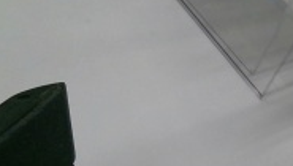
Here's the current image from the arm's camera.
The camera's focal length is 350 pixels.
How far away does the box at <292, 21> sit from the point where this was shot? Round it.
Answer: 11 inches
What is the distance between the camera and the spot at <144, 10>? Round it.
Answer: 15 inches
Between the box at <292, 21> and the spot at <18, 26>, what's the distance? Round it.
Answer: 10 inches
how far away is the spot at <5, 81> from the spot at <114, 35>
Round it.
Answer: 4 inches
Give me the range from the camera to the spot at <33, 139>. Round it.
Answer: 3 inches
What's the distance from my viewpoint to the spot at <18, 26>? Round it.
Answer: 13 inches
What distance separates the spot at <190, 165> from the spot at <109, 3>? Round it.
Answer: 8 inches
